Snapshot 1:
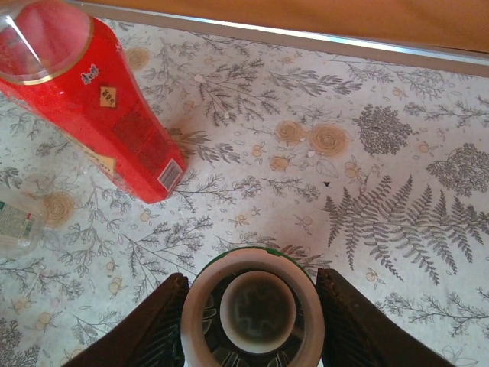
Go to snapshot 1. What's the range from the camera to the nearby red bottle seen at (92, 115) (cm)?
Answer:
17 cm
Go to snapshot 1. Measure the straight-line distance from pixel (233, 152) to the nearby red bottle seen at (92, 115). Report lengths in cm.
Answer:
16 cm
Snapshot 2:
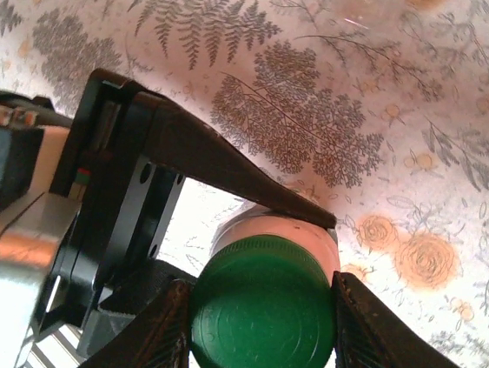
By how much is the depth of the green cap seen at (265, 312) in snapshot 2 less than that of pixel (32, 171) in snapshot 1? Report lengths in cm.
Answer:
24 cm
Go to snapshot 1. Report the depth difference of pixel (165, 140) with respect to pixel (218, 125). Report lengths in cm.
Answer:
-8 cm
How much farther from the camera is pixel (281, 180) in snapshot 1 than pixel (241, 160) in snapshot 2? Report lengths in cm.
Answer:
18 cm
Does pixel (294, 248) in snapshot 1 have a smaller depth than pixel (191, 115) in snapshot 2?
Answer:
no
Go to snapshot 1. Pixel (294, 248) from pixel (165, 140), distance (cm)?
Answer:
15 cm
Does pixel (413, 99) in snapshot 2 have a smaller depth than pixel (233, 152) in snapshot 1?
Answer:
yes
